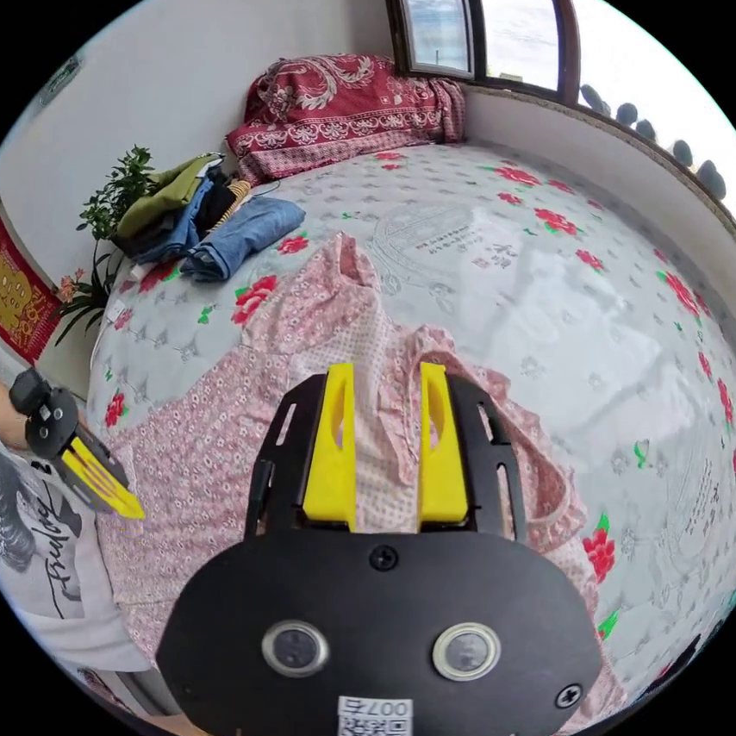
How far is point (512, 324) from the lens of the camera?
0.301 meters

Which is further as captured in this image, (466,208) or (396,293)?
(466,208)

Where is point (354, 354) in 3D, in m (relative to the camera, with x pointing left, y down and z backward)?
(0.016, -0.016, -0.280)

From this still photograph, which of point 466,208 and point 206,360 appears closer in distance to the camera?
point 206,360

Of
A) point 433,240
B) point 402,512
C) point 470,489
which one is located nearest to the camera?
point 470,489

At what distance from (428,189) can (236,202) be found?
545mm

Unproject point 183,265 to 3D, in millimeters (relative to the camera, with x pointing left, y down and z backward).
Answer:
(439, -242, -448)

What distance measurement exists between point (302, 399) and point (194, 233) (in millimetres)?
666

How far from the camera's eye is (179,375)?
324 mm

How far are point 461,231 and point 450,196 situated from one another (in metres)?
0.193

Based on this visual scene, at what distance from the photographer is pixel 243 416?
0.263 meters

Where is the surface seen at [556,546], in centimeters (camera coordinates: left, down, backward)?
(-17.7, 16.9, -14.5)

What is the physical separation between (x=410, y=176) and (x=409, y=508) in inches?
32.80

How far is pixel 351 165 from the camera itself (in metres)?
0.717

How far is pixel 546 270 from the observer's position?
35.2 cm

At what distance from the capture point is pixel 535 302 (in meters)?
0.317

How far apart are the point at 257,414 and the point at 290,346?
9.4 cm

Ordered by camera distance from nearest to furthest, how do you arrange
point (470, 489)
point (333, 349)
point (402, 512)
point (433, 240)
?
point (470, 489)
point (402, 512)
point (333, 349)
point (433, 240)

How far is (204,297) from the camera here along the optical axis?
41.2 centimetres

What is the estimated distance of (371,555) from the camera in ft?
0.146

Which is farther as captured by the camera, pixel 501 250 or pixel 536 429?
pixel 501 250

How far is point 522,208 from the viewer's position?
476 mm

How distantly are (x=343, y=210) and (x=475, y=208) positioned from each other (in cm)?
31.7
